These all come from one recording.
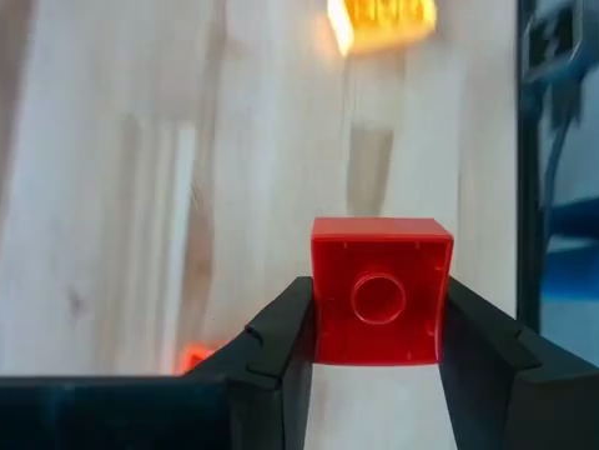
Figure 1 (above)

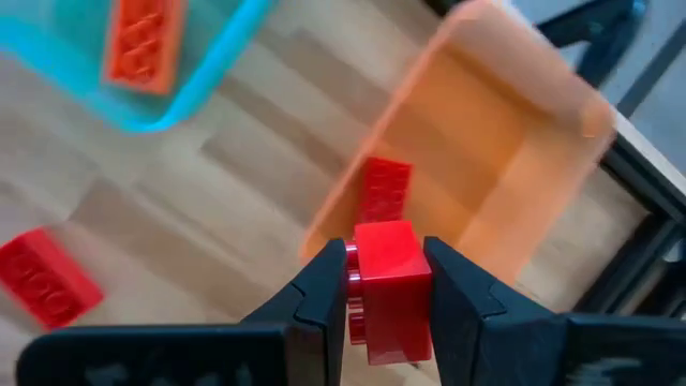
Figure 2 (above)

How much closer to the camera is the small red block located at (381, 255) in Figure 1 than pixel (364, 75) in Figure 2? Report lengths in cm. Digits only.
16.2

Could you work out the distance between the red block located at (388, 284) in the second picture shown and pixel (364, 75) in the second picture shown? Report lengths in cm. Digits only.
20.0

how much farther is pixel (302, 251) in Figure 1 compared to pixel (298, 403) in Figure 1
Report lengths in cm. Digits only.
16.9

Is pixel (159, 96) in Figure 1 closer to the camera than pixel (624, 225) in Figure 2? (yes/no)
yes

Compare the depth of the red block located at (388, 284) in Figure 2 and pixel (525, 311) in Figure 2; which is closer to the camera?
pixel (525, 311) in Figure 2

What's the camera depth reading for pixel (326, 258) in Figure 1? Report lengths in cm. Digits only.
9.4

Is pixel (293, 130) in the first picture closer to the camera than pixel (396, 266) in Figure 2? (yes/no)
no

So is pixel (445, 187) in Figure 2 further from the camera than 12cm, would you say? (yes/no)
yes

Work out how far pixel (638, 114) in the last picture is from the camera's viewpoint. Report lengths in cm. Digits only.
29.0

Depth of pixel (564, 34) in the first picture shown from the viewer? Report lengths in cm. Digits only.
26.0

